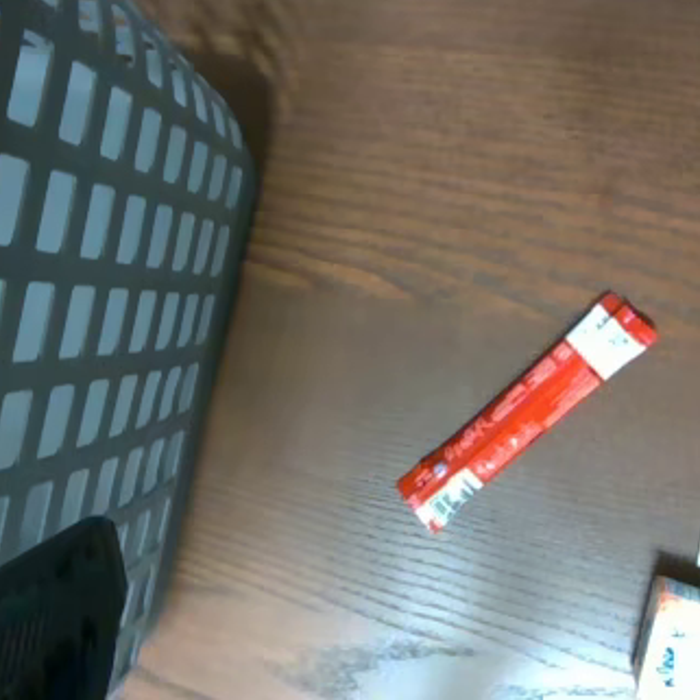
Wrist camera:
The red stick packet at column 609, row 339 is at a depth of 36.4cm.
From the hand's current position, the red stick packet is to the right.
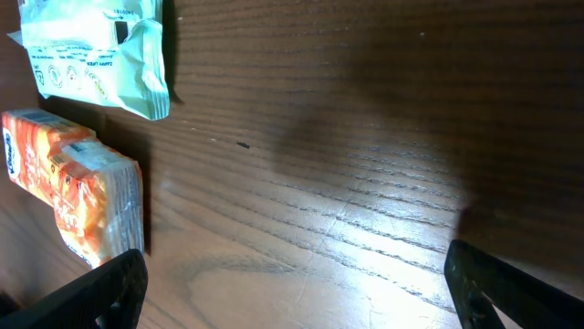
The pale green plastic packet is at a depth of 13.5cm.
From the hand's current position, the pale green plastic packet is to the left.
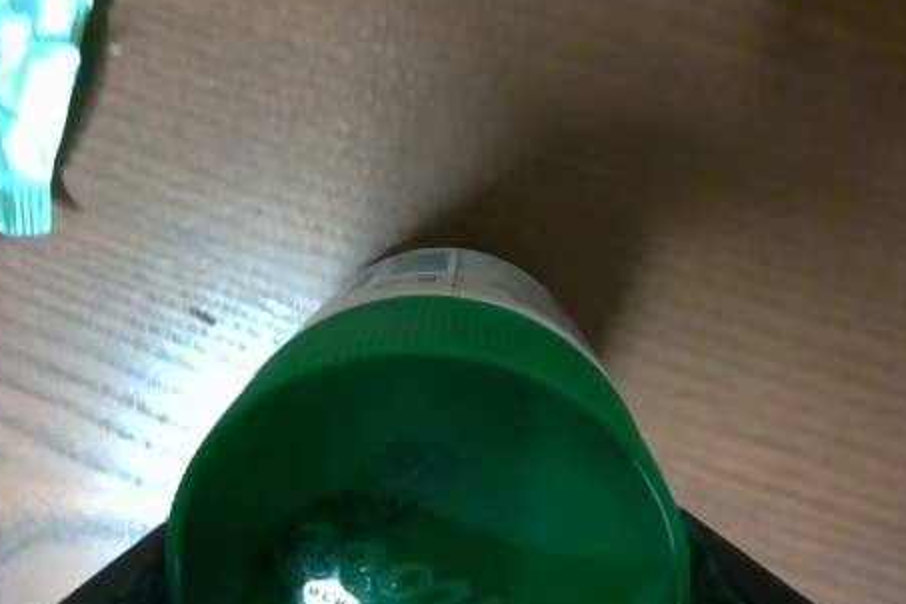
The green-lidded round container at column 429, row 549 is at a depth of 7.7cm.
